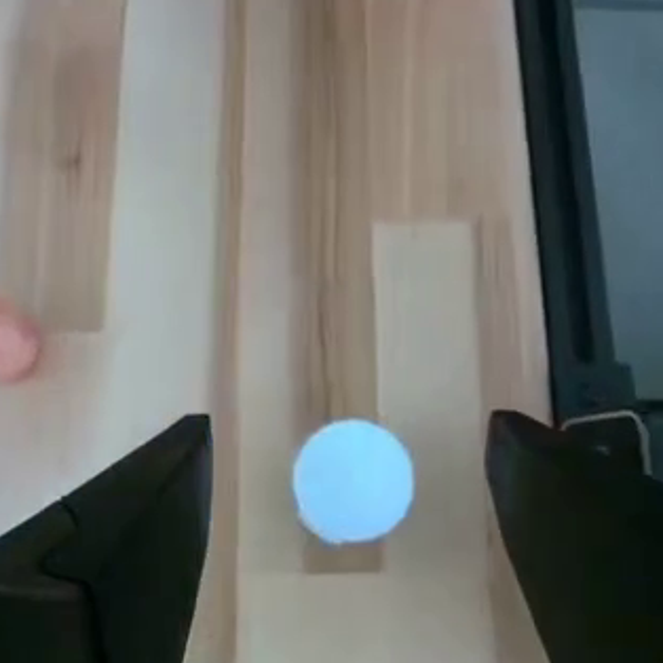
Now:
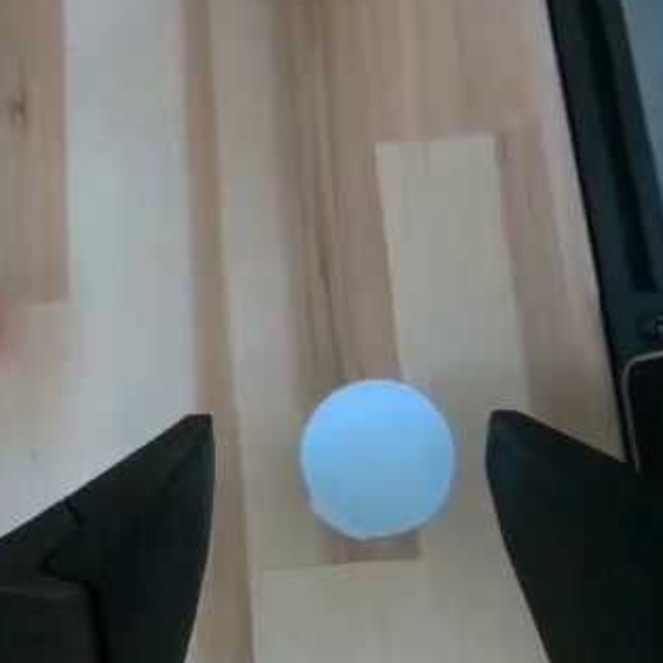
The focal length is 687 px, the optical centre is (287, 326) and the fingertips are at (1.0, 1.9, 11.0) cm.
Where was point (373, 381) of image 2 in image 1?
[355, 421]
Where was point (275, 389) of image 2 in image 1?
[273, 419]
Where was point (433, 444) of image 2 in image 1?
[399, 476]
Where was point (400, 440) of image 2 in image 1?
[373, 469]
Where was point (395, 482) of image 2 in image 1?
[366, 501]
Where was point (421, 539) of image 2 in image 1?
[385, 555]
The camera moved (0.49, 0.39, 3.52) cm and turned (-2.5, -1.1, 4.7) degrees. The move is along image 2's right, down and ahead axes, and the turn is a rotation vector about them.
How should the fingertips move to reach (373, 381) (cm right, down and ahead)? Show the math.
Same point in image 1: (355, 421)
Lens distortion: small
Without the rotation = (355, 421) rotated by (2.5, 1.1, -4.7) degrees = (374, 384)
Disparity in y = 384 − 381 = 3 px, too small to triangulate
Estimated depth ≈ 11.9 cm
Right of the camera = (x − centre x) × depth ÷ focal length = (373 − 287) × 11.9 ÷ 687 = 1.5 cm
Down from the camera = (y − centre y) × depth ÷ focal length = (381 − 326) × 11.9 ÷ 687 = 1.0 cm
Offset = (right, down, depth) − fingertips = (1.5, 1.0, 11.9) − (1.0, 1.9, 11.0) = (0.5, -0.9, 0.9) cm
Between the fingers? maybe
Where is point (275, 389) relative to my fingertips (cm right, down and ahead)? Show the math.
Same point in image 1: (273, 419)
Lens distortion: small
Without the rotation = (273, 419) rotated by (2.5, 1.1, -4.7) degrees = (293, 389)
Disparity in x = 293 − 275 = 18 px
Pixels from centre = 293 − 287 = 6 px
Depth = (focal length × move right − pixels from centre × move ahead) ÷ disparity = (687 × 0.49 − 6 × 3.52) ÷ 18 = (336.63 − 21.12) ÷ 18 = 315.51 ÷ 18 = 17.5 cm
Right of the camera = (x − centre x) × depth ÷ focal length = (275 − 287) × 17.5 ÷ 687 = -0.3 cm
Down from the camera = (y − centre y) × depth ÷ focal length = (389 − 326) × 17.5 ÷ 687 = 1.6 cm
Offset = (right, down, depth) − fingertips = (-0.3, 1.6, 17.5) − (1.0, 1.9, 11.0) = (-1.3, -0.3, 6.5) cm
Between the fingers? no
